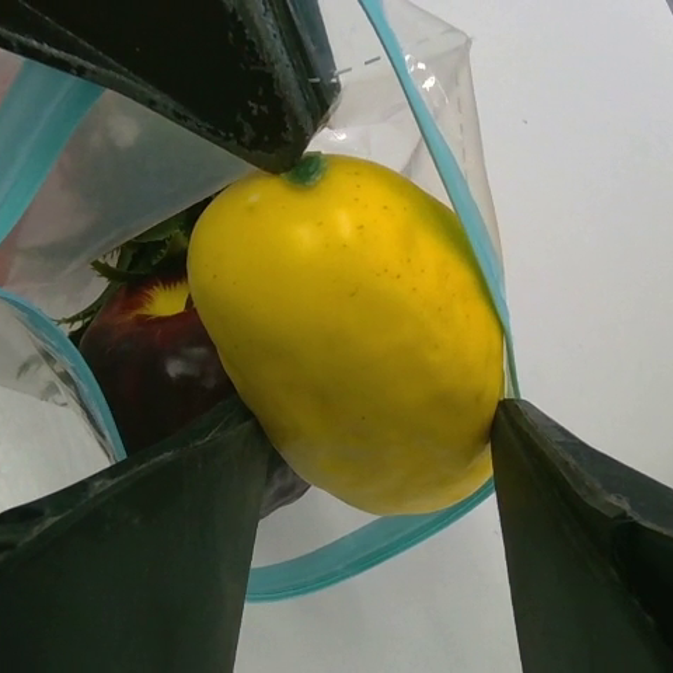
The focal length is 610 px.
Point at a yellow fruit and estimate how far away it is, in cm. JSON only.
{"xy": [342, 300], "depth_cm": 10.5}
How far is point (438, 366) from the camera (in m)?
0.115
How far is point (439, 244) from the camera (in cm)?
11.4
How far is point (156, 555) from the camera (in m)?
0.083
